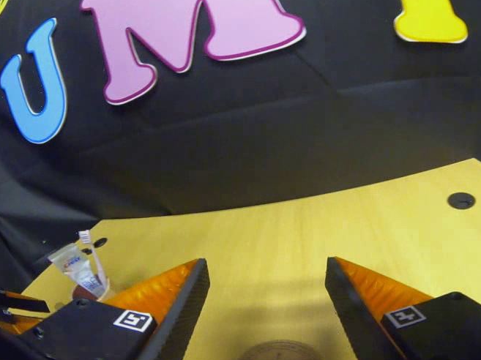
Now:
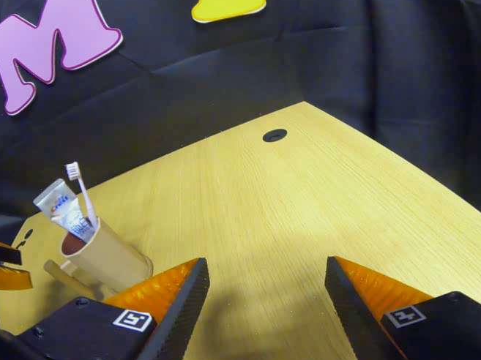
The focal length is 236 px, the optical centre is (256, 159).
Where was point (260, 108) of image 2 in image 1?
[434, 160]
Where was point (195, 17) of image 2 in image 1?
[398, 30]
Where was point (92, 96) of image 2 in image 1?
[244, 104]
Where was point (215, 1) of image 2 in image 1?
[420, 17]
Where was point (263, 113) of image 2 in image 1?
[434, 166]
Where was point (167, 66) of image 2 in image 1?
[359, 86]
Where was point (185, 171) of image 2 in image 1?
[364, 234]
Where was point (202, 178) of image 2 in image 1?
[395, 250]
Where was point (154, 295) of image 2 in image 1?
on the gripper
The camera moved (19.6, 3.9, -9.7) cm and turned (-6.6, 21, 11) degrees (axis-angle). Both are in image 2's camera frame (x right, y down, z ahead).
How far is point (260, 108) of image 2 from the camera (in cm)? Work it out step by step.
Match in image 1: (434, 160)
Lens distortion: too large to triangulate
Depth by eye ≈ 57.4 cm
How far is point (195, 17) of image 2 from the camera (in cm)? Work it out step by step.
Match in image 1: (398, 30)
Lens distortion: too large to triangulate
Depth by eye ≈ 39.3 cm
